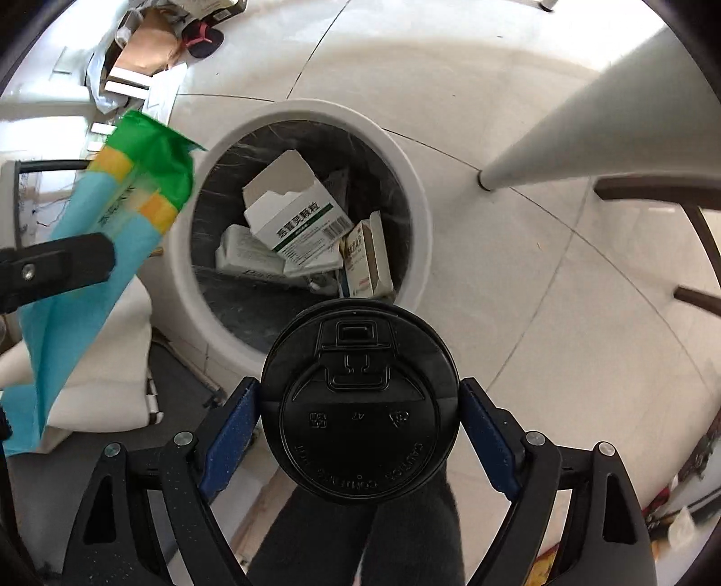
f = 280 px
From where the picture was taken, the white bin near <414, 183> is about 20.2 centimetres away.
When the point at <505, 87> and the black lid near <361, 406> are compared by camera distance, the farther is the point at <505, 87>.
Of the point at <400, 418> and the point at <175, 124>, the more distant from the viewpoint is the point at <175, 124>.
The distance between the lens and the point at <379, 178> is 23.9 centimetres.
The point at <154, 337> is at a depth of 64.6 centimetres.
In camera coordinates, the point at <159, 347> has a depth of 64.2 centimetres.
The depth at the point at <526, 280> is 45.4 centimetres.
